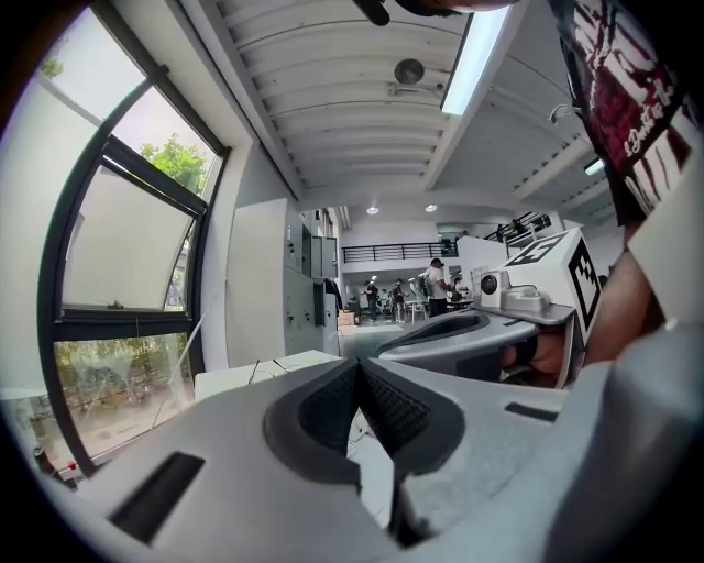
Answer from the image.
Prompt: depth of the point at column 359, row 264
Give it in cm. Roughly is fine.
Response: Along the camera's viewing axis, the point at column 359, row 264 is 525 cm out.

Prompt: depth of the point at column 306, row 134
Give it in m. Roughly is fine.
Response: The range from the camera to the point at column 306, row 134 is 1.40 m.

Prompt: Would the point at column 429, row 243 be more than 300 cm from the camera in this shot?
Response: yes

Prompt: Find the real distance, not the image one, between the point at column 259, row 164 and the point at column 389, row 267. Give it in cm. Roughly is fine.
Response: As the crow flies, the point at column 259, row 164 to the point at column 389, row 267 is 448 cm.

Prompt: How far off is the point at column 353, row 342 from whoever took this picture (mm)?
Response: The point at column 353, row 342 is at a depth of 3422 mm.

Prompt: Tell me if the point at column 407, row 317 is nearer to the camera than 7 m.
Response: yes

